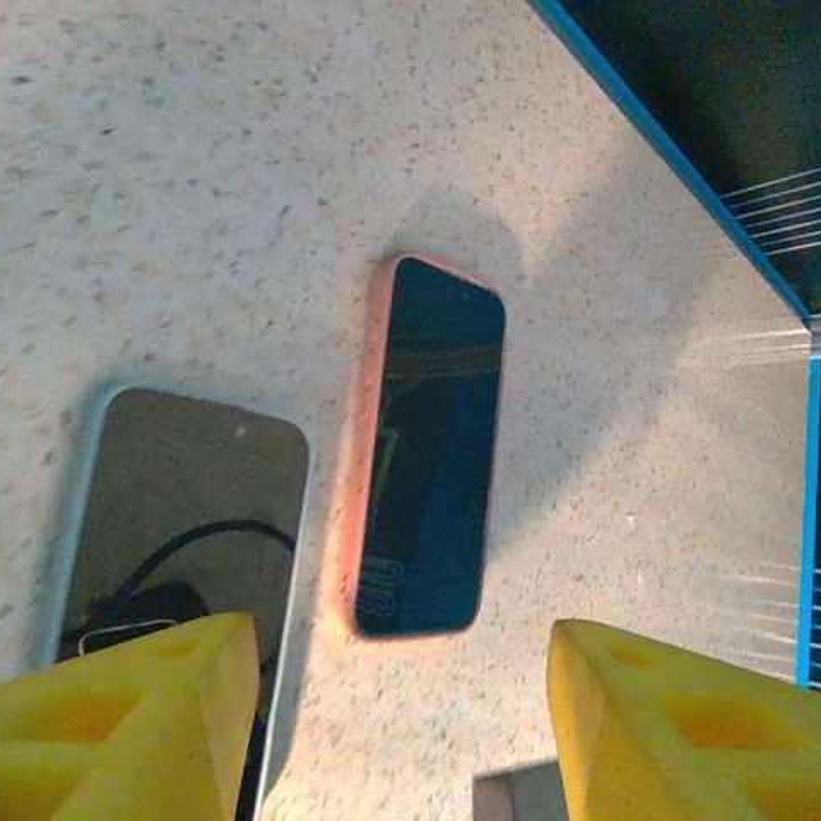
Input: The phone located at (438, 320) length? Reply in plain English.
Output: close to 14.7cm
